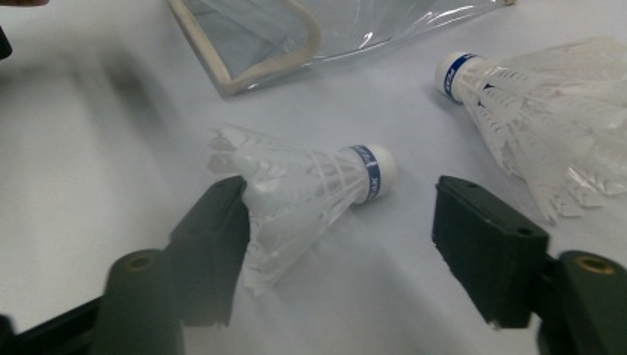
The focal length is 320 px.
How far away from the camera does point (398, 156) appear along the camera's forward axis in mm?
170

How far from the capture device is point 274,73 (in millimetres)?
208

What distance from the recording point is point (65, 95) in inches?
8.83

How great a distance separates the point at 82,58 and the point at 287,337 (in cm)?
26.8

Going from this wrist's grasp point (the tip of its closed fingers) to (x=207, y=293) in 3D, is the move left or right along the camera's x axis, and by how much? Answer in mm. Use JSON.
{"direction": "left", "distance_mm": 32}

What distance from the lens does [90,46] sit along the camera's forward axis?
0.862 feet

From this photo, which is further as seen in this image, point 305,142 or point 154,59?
point 154,59

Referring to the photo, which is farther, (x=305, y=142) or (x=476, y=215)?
(x=305, y=142)

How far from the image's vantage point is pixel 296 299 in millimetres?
127

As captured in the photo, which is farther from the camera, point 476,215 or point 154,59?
point 154,59

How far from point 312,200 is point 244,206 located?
21mm

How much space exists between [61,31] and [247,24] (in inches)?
6.84

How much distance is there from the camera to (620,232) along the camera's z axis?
0.442 feet

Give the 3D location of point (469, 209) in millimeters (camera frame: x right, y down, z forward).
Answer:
(38, 8, 78)

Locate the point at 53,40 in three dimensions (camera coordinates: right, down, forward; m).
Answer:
(-0.222, -0.117, 0.274)

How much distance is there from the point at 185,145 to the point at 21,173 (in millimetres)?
93

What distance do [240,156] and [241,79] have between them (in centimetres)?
12.7

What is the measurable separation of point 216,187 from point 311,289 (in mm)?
63

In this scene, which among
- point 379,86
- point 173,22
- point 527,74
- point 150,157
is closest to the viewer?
point 527,74

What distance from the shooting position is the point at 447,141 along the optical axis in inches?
6.82

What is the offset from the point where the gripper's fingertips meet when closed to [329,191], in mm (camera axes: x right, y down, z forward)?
(-4, -2, -10)

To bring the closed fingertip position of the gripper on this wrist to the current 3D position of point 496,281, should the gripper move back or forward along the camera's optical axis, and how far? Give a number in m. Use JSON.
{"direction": "back", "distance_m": 0.042}

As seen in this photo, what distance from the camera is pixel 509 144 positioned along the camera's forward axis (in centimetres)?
13.7

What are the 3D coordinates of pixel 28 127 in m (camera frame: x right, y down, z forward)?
(-0.182, -0.031, 0.205)

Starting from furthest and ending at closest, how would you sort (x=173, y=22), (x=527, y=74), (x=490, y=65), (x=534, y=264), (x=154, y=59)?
(x=173, y=22) > (x=154, y=59) > (x=490, y=65) > (x=527, y=74) > (x=534, y=264)

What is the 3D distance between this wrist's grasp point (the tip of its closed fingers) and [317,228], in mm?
14

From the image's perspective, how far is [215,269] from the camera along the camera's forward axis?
69mm
